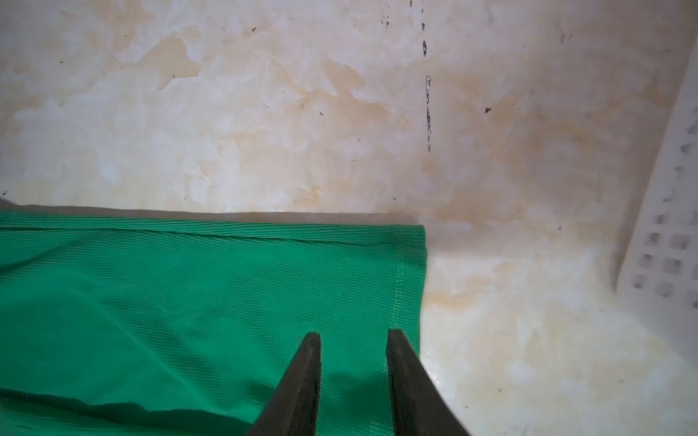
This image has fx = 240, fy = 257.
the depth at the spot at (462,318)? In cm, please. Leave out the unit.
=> 15.2
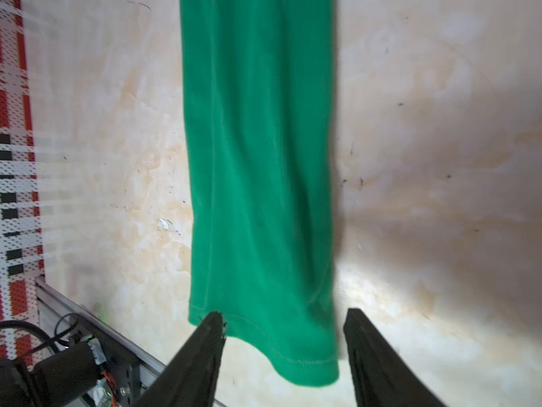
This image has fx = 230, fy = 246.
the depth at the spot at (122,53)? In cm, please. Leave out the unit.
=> 27.0
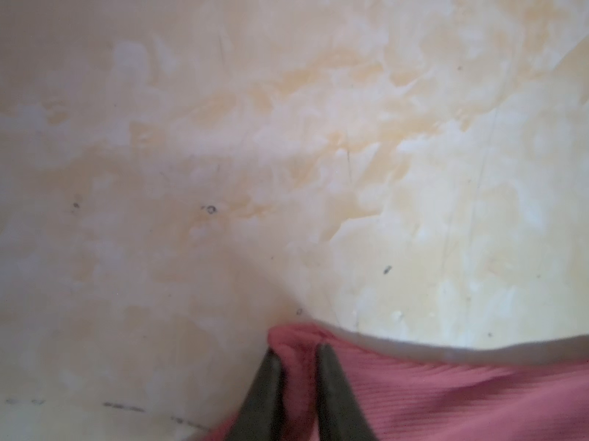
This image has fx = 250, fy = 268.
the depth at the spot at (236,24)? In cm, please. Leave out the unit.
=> 9.9
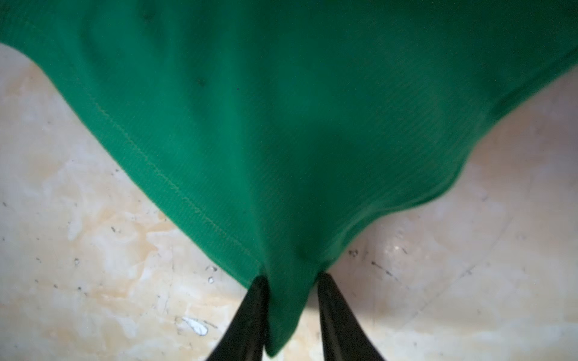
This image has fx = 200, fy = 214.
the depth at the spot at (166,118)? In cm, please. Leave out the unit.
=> 9.0
